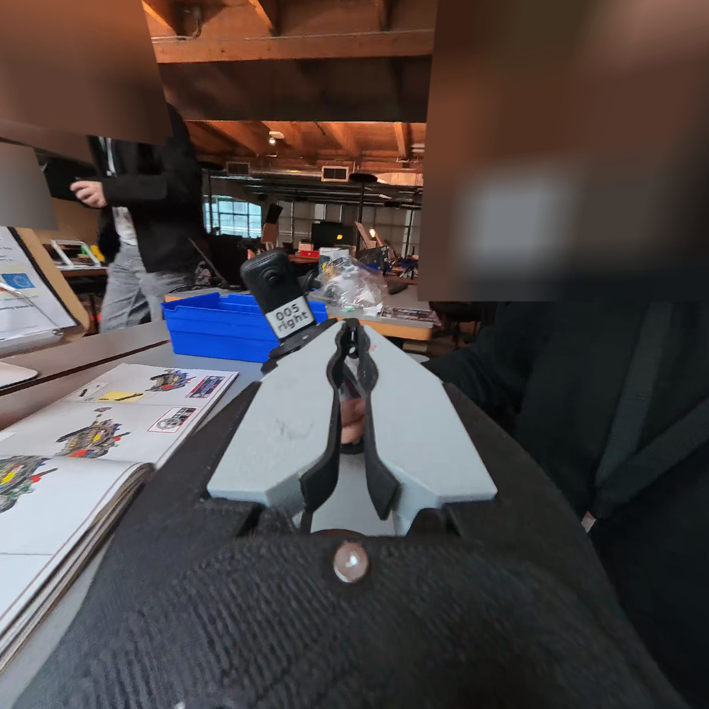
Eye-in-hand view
The camera is separated from the spot at pixel <112, 347> by 60.7 cm.
In camera coordinates, the spot at pixel <300, 109> has a depth of 368.6 cm.
In camera coordinates, the spot at pixel <344, 397> has a depth of 26.3 cm.
As the crow flies, the spot at pixel <246, 444> to the spot at pixel <411, 427> is 4.3 cm.
